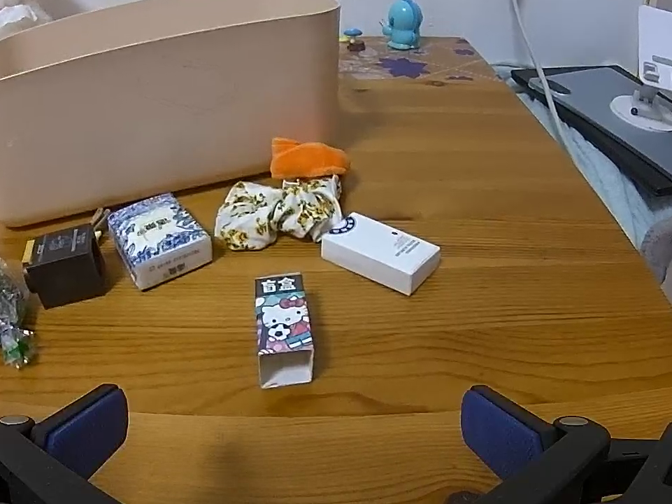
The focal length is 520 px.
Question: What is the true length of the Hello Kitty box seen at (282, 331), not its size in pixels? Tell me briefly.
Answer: close to 5 cm

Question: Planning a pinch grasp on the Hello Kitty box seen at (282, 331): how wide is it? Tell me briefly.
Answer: I'd estimate 2 cm.

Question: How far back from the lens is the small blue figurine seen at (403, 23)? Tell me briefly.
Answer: Maybe 59 cm.

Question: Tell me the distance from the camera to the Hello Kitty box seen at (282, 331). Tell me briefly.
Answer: It's 22 cm away.

